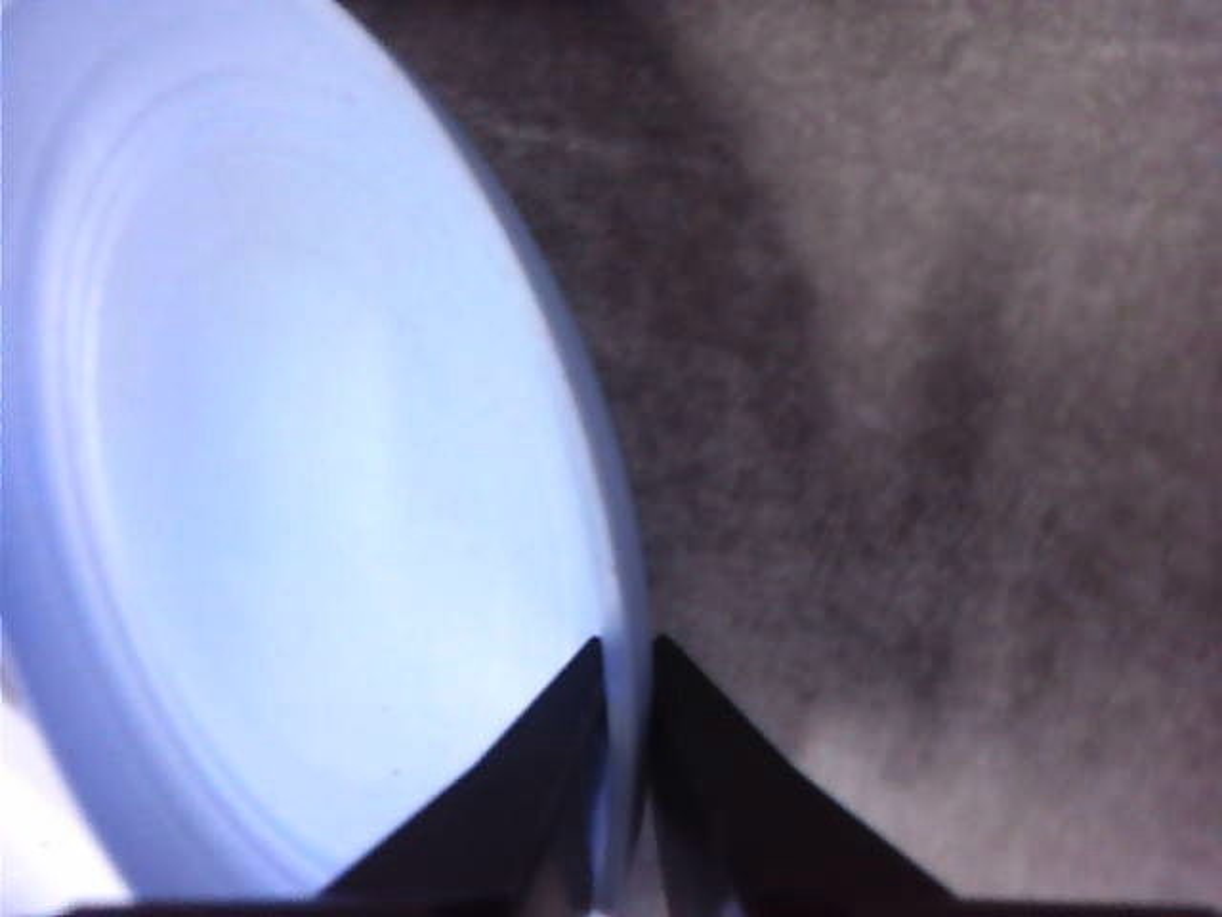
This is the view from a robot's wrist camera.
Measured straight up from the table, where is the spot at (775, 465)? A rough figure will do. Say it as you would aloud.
Zero centimetres.
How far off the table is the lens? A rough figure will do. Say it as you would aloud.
Eleven centimetres.
